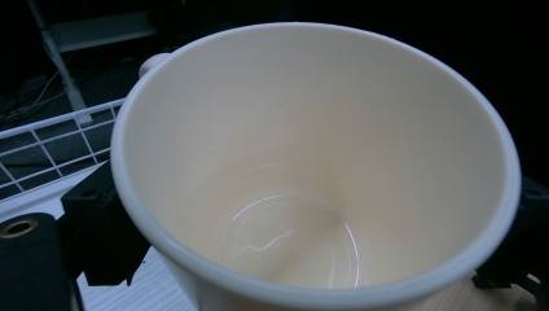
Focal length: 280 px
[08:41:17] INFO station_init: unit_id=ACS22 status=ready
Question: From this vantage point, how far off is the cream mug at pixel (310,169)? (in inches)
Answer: Looking through the camera, the cream mug at pixel (310,169) is about 6.2 inches away.

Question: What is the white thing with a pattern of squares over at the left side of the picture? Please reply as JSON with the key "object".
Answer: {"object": "white wire grid"}

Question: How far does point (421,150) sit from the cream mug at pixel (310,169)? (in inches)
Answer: Between the cream mug at pixel (310,169) and point (421,150), the distance is 2.6 inches.

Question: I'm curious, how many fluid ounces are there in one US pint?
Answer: 16 US fluid ounces

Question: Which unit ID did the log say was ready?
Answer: The unit ID in the log is ACS22.

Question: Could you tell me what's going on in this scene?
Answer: A large, cream-coloured round container, like a cup or mug, fills most of the view, and we are looking down into it. Black parts sit on either side of it near the bottom of the picture. Behind it, the room is dark, with a white wire grid and a pale metal leg on the left.

